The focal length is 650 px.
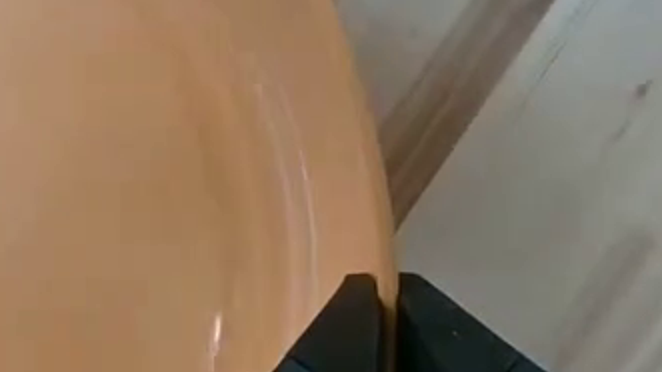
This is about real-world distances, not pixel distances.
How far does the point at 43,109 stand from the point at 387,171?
0.085m

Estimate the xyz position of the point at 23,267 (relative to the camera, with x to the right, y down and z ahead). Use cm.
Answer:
(-7.8, 2.1, 16.3)

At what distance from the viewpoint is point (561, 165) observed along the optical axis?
164 millimetres

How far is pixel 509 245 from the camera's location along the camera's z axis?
168mm

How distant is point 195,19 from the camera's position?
0.135 metres

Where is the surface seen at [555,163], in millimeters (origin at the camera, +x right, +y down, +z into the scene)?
(57, -6, 164)

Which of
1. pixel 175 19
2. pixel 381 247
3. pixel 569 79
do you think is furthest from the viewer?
pixel 569 79

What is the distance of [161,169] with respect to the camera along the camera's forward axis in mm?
151

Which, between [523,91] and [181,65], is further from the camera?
[523,91]

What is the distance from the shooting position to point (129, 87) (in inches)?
5.83

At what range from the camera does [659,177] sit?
0.163 m

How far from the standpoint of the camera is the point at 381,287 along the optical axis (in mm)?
99

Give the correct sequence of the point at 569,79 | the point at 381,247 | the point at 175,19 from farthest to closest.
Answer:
1. the point at 569,79
2. the point at 175,19
3. the point at 381,247

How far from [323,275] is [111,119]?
65 mm

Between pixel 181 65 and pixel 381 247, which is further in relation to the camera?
pixel 181 65

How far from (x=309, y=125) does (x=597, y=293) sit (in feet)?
0.316

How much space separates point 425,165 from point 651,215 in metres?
0.059

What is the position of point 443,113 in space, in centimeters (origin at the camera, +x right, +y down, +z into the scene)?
(2.8, -1.8, 16.4)

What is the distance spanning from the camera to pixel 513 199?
16.6 cm

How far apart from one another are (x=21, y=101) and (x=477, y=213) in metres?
0.116

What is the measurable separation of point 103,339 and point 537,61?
0.129 m

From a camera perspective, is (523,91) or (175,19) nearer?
(175,19)

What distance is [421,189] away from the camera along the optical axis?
167mm
